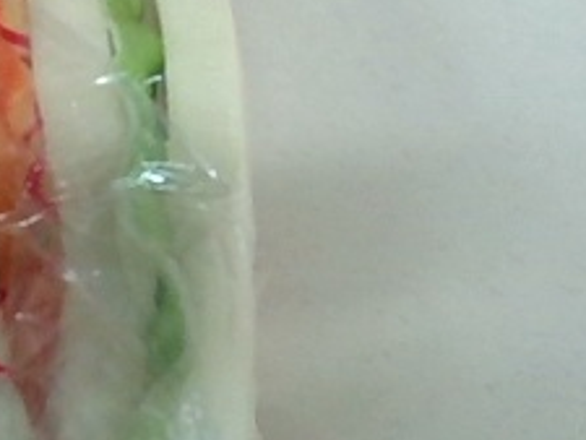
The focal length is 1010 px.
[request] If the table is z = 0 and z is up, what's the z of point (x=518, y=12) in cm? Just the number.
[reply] 0.0
